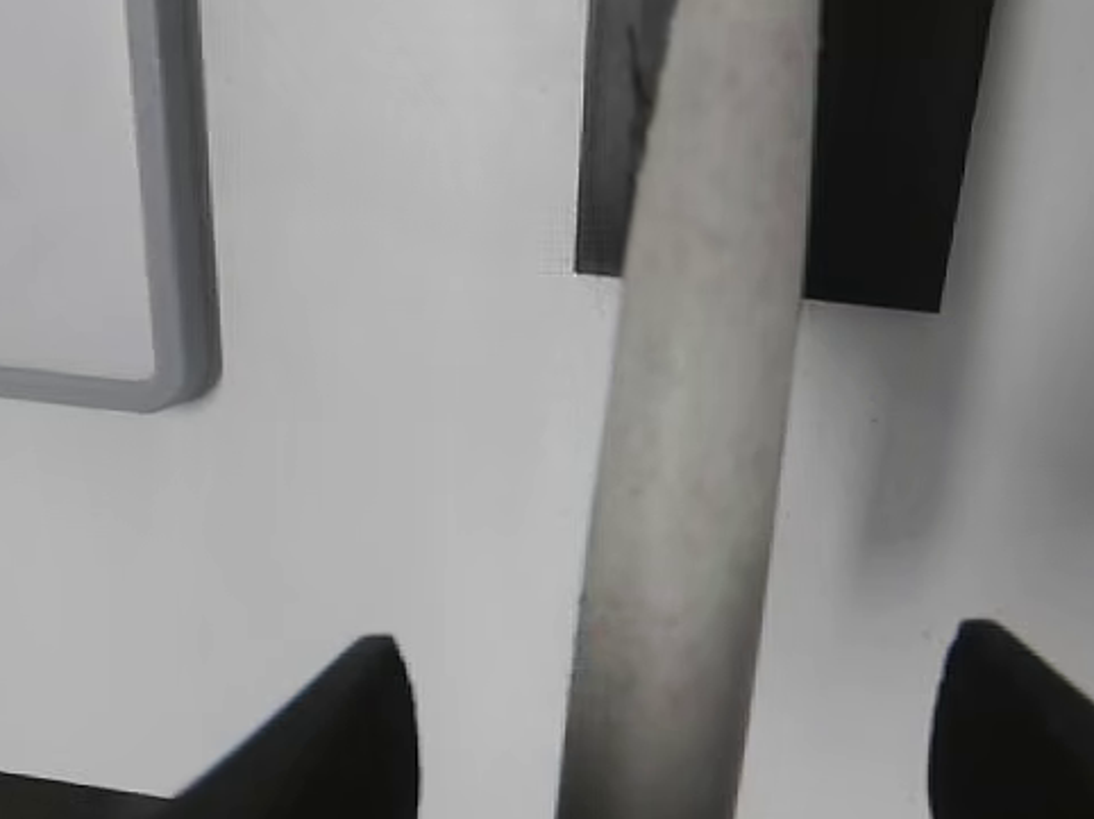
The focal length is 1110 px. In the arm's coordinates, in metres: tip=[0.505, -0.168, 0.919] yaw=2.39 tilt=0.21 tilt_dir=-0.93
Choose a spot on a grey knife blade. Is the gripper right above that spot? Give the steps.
Grey knife blade: at (684, 556)
Going straight down, the gripper lands at: (677, 722)
Error right in the picture ≈ 0.002 m
Error up in the picture ≈ 0.023 m
Picture right, in the arm's axes = (cos(yaw), sin(yaw)) = (cos(2.39), sin(2.39)) = (-0.731, 0.683)
Picture up, in the arm's axes = (-sin(yaw), cos(yaw)) = (-0.683, -0.731)
Move = error right · picture right + error up · picture up = 0.002 · (-0.731, 0.683) + 0.023 · (-0.683, -0.731) = (-0.017, -0.015) m
New position = tip + move = (0.505, -0.168) + (-0.017, -0.015) = (0.488, -0.183) m
Distance to move = √((-0.017)² + (-0.015)²) = 0.023 m
Lined up (within 0.02 m)? 0.023 ≥ 0.02, so no
